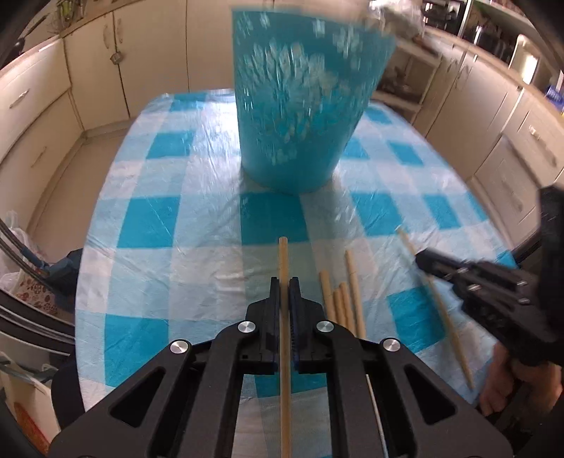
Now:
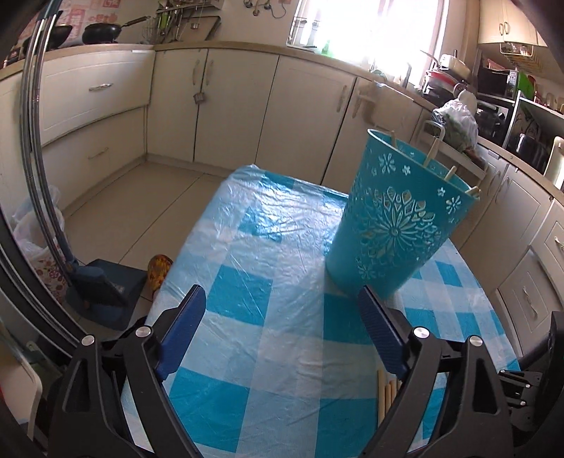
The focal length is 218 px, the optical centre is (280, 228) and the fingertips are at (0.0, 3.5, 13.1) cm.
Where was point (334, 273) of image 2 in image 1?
[248, 168]
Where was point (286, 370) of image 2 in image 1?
[202, 290]
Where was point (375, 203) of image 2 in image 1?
[248, 71]
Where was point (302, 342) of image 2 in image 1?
[217, 254]
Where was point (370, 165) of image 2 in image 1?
[234, 36]
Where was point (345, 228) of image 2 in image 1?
[241, 112]
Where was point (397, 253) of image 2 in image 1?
[297, 119]
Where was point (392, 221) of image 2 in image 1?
[271, 82]
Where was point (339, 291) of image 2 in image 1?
[260, 188]
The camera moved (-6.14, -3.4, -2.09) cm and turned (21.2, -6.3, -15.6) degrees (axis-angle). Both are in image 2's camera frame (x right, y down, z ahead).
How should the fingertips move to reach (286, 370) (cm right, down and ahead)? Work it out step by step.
Match in image 1: (202, 290)
Lens distortion: too large to triangulate
Depth by eye ≈ 14.5 cm
Right of the camera ≈ 0.5 cm
Down from the camera ≈ 11.1 cm
Offset = (right, down, depth) - fingertips = (0.5, 11.1, 14.5) - (0.0, 3.5, 13.1) = (0.5, 7.6, 1.4) cm
Between the fingers? no
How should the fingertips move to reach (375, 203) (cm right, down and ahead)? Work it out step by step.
Match in image 1: (248, 71)
Lens distortion: too large to triangulate
Depth by eye ≈ 16.7 cm
Right of the camera ≈ 7.9 cm
Down from the camera ≈ -2.1 cm
Offset = (right, down, depth) - fingertips = (7.9, -2.1, 16.7) - (0.0, 3.5, 13.1) = (7.9, -5.6, 3.6) cm
Between the fingers? no
